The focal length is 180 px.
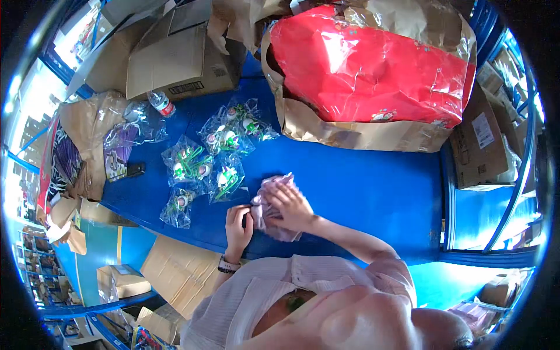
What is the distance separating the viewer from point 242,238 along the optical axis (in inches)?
16.05

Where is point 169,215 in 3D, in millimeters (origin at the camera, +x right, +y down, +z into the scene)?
(-325, 127, 466)

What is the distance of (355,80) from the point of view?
251mm

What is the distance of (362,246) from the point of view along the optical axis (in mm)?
363

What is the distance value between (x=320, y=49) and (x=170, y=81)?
0.391 meters

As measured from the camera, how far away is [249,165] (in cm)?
50.0

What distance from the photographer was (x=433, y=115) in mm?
277

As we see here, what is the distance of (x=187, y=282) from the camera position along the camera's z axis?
0.679 metres

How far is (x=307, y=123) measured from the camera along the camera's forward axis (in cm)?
42.7

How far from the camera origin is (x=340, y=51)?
0.219 m

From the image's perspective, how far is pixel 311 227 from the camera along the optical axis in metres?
0.403

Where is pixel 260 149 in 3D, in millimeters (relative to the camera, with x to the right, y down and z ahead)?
(-44, -68, 506)

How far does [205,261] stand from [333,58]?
91.9cm

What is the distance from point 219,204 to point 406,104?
1.741 feet

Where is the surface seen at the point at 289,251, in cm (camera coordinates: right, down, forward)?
(3.2, 19.5, 42.1)

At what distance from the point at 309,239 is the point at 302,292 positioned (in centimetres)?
22.4
